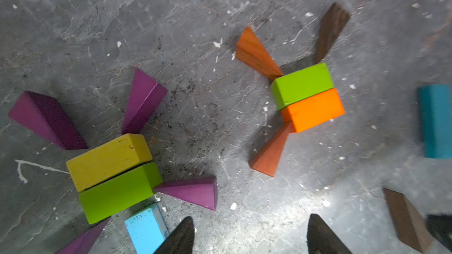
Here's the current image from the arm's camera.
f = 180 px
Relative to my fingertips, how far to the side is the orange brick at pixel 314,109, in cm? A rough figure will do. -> It's 7 centimeters right.
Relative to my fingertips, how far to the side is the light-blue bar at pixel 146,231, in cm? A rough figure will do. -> It's 10 centimeters left.
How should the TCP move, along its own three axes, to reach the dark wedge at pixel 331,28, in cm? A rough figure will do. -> Shift 9 centimeters right, 9 centimeters up and 17 centimeters forward.
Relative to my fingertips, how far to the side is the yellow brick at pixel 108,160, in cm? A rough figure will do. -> It's 13 centimeters left.
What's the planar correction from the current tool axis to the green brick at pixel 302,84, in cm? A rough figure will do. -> Go 6 centimeters right and 4 centimeters up.
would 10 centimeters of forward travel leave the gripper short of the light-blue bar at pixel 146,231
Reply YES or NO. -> NO
